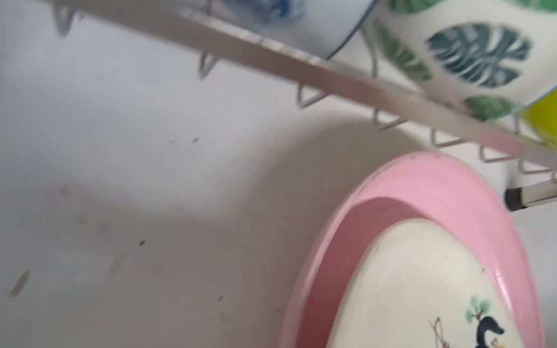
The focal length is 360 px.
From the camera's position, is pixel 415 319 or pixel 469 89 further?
pixel 415 319

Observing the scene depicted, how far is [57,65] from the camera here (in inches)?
5.87

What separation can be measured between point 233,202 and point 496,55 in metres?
0.112

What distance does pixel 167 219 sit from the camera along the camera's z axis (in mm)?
152

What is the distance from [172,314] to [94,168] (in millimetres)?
60

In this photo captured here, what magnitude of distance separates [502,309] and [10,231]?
238 millimetres

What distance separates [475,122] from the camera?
119 millimetres

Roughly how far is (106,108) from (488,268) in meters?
0.218

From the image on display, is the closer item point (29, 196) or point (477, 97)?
point (477, 97)

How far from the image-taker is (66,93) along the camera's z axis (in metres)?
0.148

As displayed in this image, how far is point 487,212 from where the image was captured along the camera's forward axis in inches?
7.92

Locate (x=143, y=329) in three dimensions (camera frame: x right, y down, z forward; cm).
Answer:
(-5.0, 5.6, 13.9)

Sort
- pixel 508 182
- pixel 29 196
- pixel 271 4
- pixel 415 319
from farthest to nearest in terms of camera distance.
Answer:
pixel 508 182
pixel 415 319
pixel 29 196
pixel 271 4

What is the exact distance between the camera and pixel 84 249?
0.138 metres

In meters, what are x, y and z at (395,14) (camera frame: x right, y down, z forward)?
(0.035, -0.043, 0.109)

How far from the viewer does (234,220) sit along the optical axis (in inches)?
6.43

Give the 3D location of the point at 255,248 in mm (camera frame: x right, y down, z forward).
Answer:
(-10, 32, 164)

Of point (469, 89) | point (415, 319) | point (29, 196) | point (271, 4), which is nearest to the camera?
point (271, 4)

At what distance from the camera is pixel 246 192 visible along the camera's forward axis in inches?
6.63

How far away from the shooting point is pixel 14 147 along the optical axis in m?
0.137

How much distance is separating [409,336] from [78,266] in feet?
0.449

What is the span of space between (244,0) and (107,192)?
0.293 ft

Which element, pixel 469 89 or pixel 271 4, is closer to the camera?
pixel 271 4
